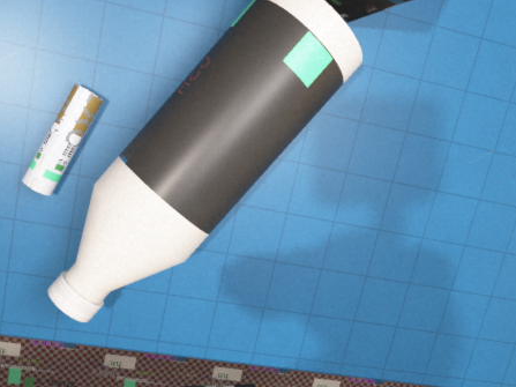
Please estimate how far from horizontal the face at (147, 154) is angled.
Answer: Roughly 48 deg.
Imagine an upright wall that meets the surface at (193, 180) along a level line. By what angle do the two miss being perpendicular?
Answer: Roughly 1 deg.
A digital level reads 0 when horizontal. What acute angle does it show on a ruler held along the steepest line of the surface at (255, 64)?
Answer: Roughly 25 deg.
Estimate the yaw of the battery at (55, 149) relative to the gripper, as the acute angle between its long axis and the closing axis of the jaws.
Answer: Roughly 57 deg.
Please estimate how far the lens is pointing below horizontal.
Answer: Roughly 74 deg.
